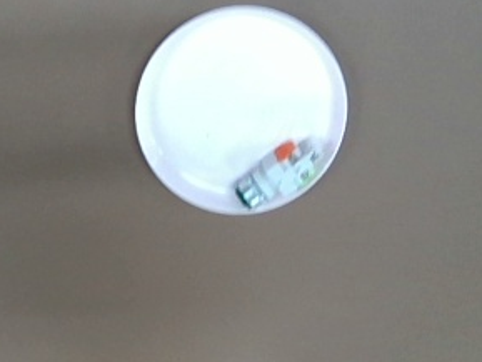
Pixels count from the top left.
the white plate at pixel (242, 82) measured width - 0.18m.
